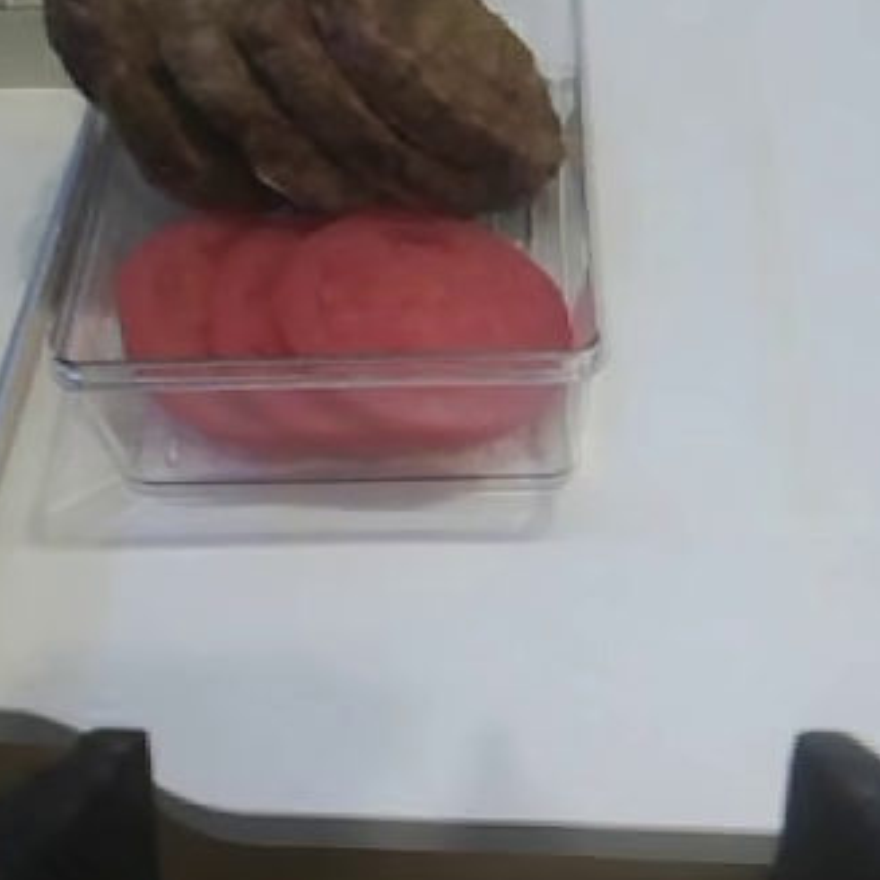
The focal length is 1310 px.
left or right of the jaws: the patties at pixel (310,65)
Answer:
left
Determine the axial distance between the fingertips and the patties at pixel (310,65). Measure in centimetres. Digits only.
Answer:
26.9
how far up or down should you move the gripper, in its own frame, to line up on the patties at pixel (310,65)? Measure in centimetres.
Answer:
up: 6.0
